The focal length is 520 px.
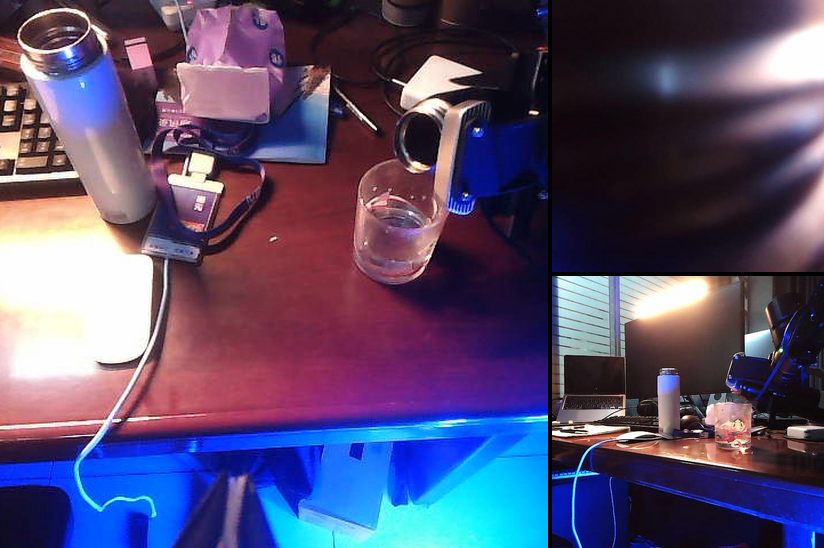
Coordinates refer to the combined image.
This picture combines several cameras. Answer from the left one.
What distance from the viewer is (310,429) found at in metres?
0.43

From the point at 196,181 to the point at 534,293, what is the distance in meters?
0.36

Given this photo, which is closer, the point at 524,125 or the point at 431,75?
the point at 524,125

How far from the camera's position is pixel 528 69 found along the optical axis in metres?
0.38

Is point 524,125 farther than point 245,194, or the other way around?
point 245,194

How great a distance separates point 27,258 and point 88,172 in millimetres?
121

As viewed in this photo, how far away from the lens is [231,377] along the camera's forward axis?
1.489ft

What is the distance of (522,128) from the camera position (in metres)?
0.36

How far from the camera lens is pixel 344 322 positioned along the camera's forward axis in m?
0.48

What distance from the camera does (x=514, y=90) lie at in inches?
15.14

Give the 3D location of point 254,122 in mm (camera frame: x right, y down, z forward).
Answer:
(-21, -169, 581)

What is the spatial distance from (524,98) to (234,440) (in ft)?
1.16

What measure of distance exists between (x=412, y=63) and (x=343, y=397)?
45.0cm

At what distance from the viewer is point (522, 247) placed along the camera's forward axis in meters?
0.51

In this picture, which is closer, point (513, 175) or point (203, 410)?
point (513, 175)

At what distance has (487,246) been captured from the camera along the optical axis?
51.3 centimetres

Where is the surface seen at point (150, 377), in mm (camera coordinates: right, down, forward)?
(-108, 91, 457)
